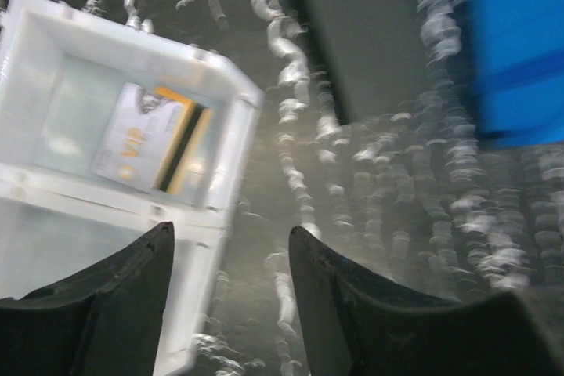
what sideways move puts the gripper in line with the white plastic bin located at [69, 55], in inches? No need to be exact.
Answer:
Left 5 in
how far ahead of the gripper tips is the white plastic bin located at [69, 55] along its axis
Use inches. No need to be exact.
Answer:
7 in
